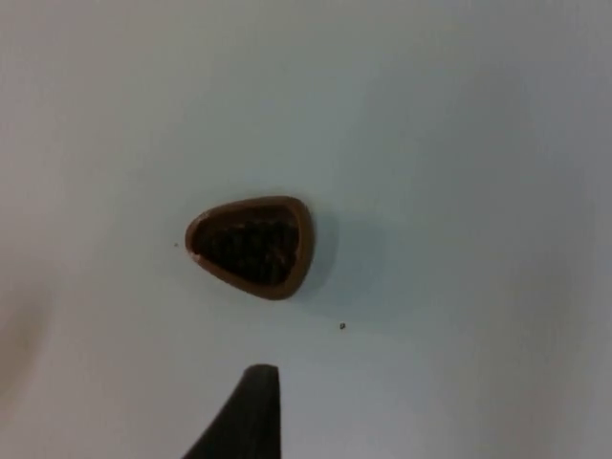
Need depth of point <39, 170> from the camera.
Approximately 0.483 metres.
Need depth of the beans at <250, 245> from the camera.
Approximately 0.433 metres.
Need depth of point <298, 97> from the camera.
Approximately 0.465 metres.
